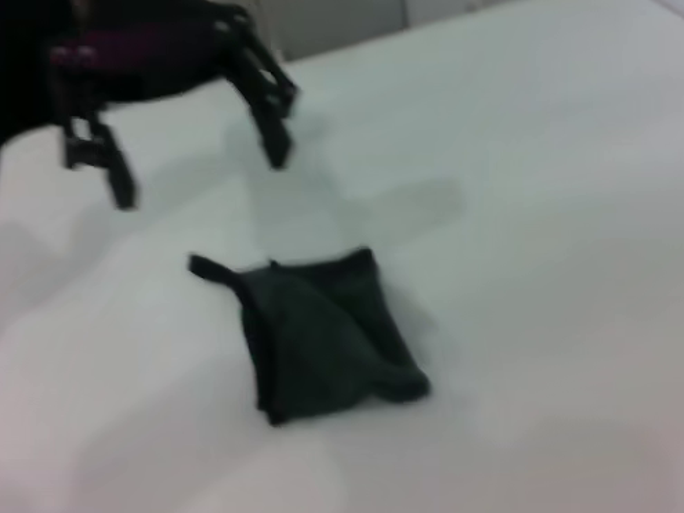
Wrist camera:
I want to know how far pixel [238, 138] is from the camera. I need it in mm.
665mm.

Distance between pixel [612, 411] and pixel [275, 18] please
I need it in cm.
148.5cm.

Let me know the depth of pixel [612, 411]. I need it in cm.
41.1cm.

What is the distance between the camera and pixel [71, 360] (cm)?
50.0cm.

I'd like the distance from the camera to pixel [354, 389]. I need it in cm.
42.8cm.

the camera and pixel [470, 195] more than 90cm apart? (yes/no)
No.

